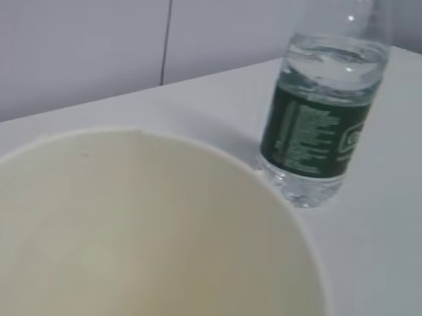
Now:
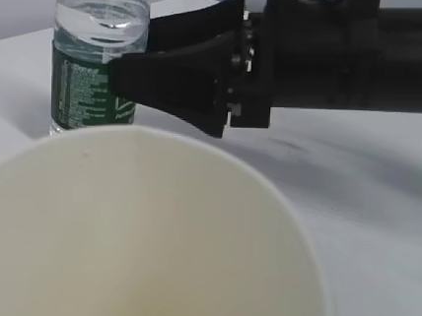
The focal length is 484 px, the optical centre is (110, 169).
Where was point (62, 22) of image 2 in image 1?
[294, 64]
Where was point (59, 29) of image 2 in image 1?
[291, 71]
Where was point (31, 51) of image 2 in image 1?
[214, 92]
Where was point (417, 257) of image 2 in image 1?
out of view
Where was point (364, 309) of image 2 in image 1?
out of view
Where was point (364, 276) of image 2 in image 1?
out of view
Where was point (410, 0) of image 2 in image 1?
out of view
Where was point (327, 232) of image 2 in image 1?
out of view
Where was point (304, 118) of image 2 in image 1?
out of view
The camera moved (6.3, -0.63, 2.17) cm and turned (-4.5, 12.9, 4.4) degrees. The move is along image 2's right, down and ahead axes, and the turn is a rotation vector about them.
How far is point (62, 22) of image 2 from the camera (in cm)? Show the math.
Match in image 1: (294, 64)
Lens distortion: small
With the camera's turn undone = (294, 64) rotated by (4.5, -12.9, -4.4) degrees = (170, 21)
Shift in x = 170 − 62 = 108 px
Pixels from centre = 170 − 110 = 60 px
Depth = (focal length × move right − pixels from centre × move ahead) ÷ shift = (484 × 6.3 − 60 × 2.17) ÷ 108 = (3049.2 − 130.2) ÷ 108 = 2919 ÷ 108 = 27.0 cm
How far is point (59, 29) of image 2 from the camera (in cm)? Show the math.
Match in image 1: (291, 71)
Lens distortion: small
With the camera's turn undone = (291, 71) rotated by (4.5, -12.9, -4.4) degrees = (168, 28)
Shift in x = 168 − 59 = 109 px
Pixels from centre = 168 − 110 = 58 px
Depth = (focal length × move right − pixels from centre × move ahead) ÷ shift = (484 × 6.3 − 58 × 2.17) ÷ 109 = (3049.2 − 125.86) ÷ 109 = 2923.34 ÷ 109 = 26.8 cm
